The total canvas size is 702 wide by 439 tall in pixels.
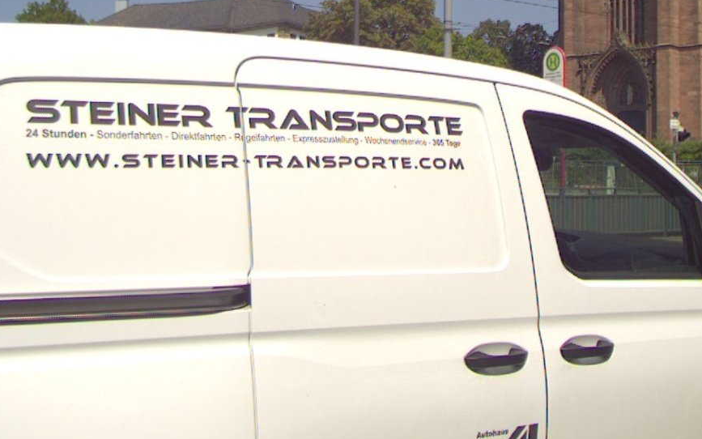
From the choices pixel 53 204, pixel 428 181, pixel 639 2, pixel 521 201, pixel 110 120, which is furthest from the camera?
pixel 639 2

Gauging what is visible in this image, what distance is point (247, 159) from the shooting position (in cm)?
199

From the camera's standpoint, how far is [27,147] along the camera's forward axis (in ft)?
5.63

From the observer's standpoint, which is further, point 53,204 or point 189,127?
point 189,127

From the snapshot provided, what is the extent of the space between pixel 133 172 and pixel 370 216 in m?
0.66

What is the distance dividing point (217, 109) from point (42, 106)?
0.42 metres

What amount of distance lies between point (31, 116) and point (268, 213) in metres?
0.60

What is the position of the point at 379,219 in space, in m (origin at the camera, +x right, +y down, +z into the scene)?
(0.08, 0.00, 2.19)

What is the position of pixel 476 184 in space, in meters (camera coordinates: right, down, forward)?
(0.37, -0.10, 2.36)

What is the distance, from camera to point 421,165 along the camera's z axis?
2.30 meters

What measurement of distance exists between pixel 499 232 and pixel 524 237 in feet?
0.30

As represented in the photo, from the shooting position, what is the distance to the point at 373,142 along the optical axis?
7.37 feet

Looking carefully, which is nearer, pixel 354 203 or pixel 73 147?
pixel 73 147

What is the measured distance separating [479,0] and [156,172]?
3.40 feet

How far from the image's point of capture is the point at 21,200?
169 cm

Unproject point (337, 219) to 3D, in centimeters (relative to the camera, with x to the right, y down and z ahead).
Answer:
(-4, 0, 214)

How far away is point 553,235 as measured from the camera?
8.56ft

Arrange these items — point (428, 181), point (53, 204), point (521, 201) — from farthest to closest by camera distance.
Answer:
point (521, 201), point (428, 181), point (53, 204)

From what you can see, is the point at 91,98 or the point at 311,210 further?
the point at 311,210

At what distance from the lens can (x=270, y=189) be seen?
203 cm

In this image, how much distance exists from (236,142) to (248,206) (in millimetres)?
175

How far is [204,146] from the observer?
198 cm

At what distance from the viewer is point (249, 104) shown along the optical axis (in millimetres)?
2075
